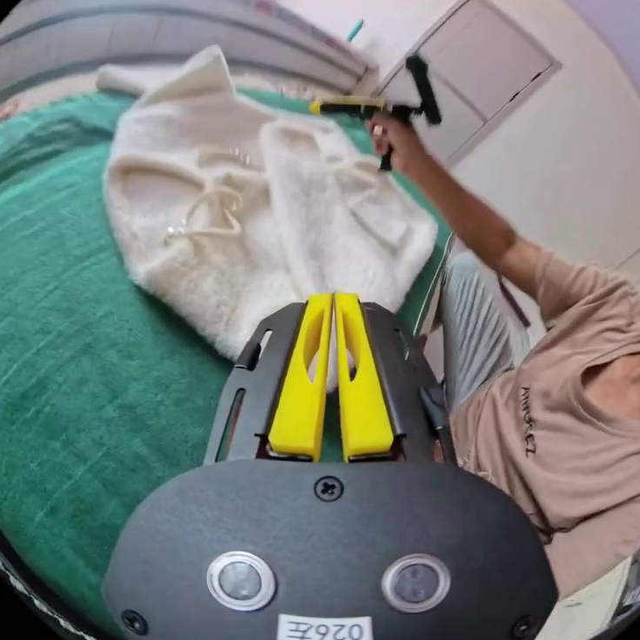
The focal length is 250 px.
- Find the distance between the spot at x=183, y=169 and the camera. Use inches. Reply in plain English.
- The spot at x=183, y=169 appears at a camera distance of 9.8 inches.
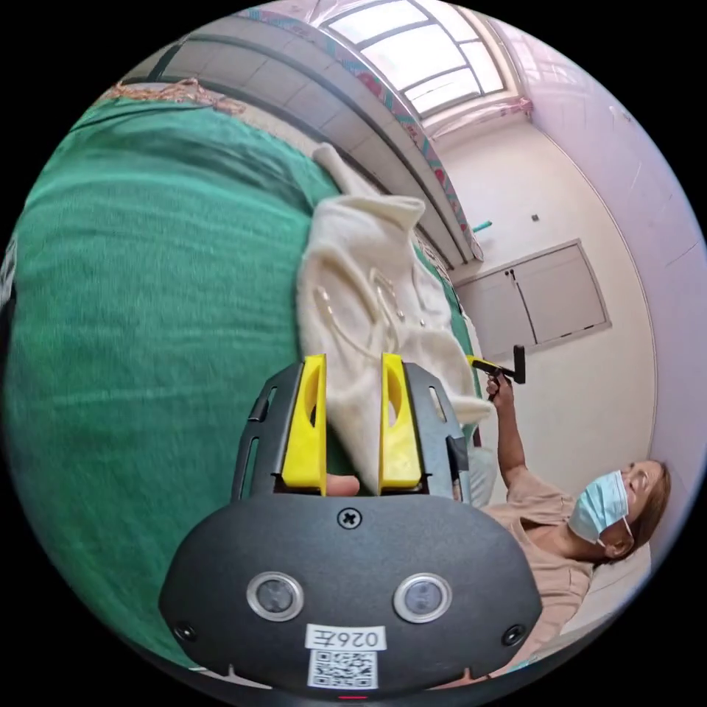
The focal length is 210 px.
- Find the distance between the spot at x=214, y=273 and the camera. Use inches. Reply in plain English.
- The spot at x=214, y=273 appears at a camera distance of 5.8 inches.
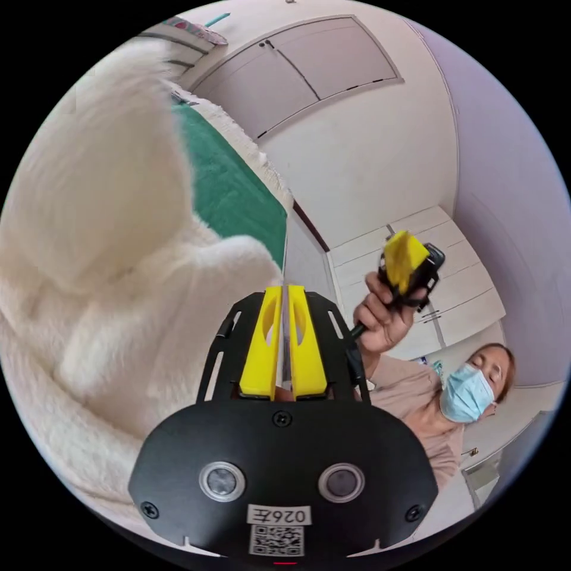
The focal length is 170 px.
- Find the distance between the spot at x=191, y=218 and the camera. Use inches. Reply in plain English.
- The spot at x=191, y=218 appears at a camera distance of 8.1 inches.
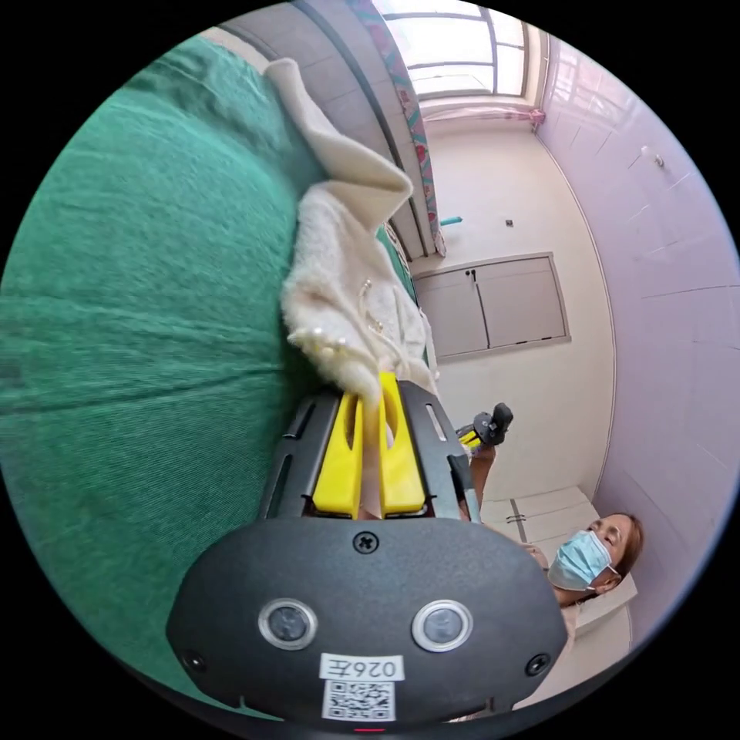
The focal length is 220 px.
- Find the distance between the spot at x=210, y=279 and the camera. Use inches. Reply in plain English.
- The spot at x=210, y=279 appears at a camera distance of 3.7 inches.
